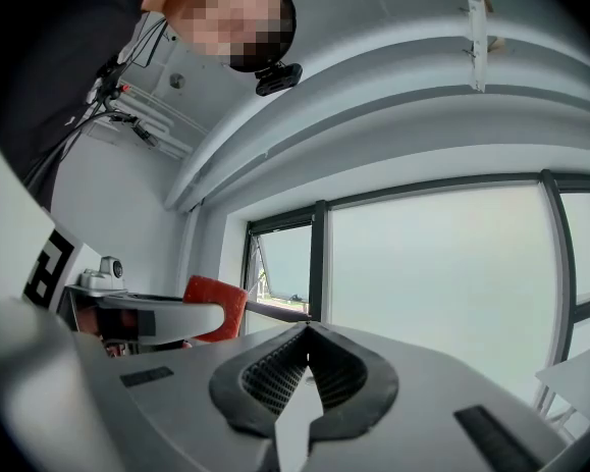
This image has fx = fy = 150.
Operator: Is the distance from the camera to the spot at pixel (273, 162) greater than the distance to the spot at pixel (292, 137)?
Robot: yes
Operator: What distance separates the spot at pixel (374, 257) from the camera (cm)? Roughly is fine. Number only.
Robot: 87
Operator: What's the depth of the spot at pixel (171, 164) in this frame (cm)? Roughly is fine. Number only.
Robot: 175
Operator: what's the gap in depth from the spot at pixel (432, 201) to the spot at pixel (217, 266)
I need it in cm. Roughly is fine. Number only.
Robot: 68
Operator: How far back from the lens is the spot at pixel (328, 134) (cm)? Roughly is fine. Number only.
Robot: 79
